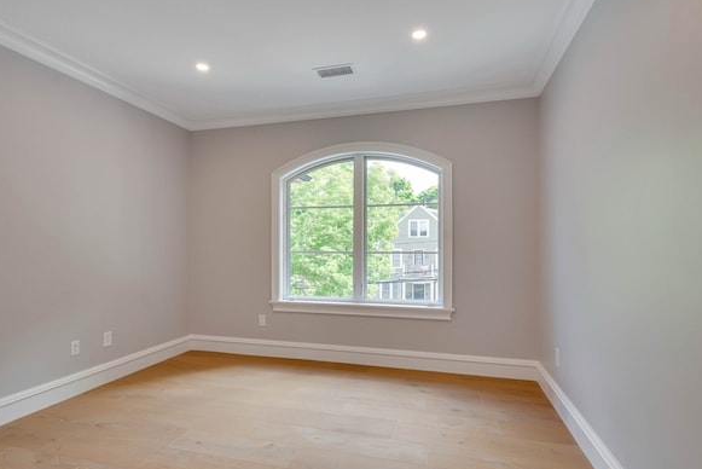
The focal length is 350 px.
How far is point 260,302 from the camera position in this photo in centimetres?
382

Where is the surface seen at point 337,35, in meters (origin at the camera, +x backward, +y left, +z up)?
(-2.42, 0.10, 1.36)

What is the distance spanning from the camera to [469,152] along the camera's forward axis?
11.0 feet

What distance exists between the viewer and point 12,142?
2.33m

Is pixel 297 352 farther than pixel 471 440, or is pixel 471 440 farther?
pixel 297 352

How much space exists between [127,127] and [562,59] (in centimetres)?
368

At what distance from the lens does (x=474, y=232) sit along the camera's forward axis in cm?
331

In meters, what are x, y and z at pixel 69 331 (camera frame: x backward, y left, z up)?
(-2.69, 2.25, -0.78)

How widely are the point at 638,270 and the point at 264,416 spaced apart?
2.36m

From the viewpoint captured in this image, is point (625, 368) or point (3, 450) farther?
point (3, 450)

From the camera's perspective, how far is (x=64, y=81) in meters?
2.69

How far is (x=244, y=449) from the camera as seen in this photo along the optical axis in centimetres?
202

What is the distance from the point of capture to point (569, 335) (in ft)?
7.78

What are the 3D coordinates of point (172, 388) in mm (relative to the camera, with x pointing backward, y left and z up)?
(-2884, 1527, -1315)

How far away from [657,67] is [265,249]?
10.9ft

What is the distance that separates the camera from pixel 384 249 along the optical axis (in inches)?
143

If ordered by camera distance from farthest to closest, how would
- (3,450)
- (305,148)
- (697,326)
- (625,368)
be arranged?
(305,148) → (3,450) → (625,368) → (697,326)

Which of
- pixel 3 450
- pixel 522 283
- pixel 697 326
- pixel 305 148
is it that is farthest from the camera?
pixel 305 148

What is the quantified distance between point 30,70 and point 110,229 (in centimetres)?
129

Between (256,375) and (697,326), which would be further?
(256,375)

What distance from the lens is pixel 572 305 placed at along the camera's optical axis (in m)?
2.33

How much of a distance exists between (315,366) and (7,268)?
254 centimetres

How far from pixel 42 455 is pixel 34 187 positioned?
1.77 m
